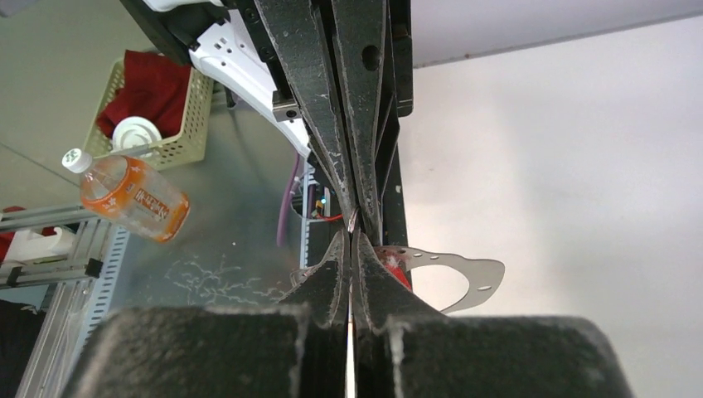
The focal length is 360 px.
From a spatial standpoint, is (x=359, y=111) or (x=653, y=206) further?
(x=653, y=206)

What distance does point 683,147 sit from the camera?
50.4 centimetres

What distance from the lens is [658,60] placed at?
57.9 cm

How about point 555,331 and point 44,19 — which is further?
point 44,19

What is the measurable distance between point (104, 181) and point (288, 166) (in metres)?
0.277

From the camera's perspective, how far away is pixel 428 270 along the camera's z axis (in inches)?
19.86

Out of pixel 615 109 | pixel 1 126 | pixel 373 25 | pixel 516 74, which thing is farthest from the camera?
pixel 1 126

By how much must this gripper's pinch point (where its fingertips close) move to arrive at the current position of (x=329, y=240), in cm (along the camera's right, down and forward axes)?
(-3.7, 4.7, 40.3)

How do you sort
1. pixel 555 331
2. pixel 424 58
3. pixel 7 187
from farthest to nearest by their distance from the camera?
pixel 7 187
pixel 424 58
pixel 555 331

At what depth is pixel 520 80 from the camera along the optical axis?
24.50 inches

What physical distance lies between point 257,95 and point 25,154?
120.9 centimetres

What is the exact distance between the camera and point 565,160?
1.752 ft

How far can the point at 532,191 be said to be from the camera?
0.523 metres

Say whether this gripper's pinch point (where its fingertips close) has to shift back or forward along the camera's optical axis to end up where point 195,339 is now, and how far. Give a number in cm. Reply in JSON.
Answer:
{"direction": "back", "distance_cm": 11.8}

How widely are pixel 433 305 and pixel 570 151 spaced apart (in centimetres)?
31.5

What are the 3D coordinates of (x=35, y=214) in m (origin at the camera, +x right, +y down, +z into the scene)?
(-0.642, 0.031, 0.711)

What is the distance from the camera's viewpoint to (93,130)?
68.0 centimetres

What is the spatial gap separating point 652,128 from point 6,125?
5.662 feet

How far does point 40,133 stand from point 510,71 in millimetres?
1339

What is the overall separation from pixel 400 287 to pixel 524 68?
66.8 centimetres

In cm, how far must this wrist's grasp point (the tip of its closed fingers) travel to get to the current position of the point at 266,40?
9.3

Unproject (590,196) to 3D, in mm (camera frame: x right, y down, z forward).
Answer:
(334, -4, 501)

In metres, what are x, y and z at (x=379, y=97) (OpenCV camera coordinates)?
(0.010, -0.041, 0.143)

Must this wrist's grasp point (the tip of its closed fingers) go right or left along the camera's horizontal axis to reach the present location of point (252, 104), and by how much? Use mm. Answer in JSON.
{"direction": "left", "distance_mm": 132}

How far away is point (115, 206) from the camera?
50.4 cm

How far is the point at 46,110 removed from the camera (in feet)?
3.506

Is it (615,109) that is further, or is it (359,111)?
(615,109)
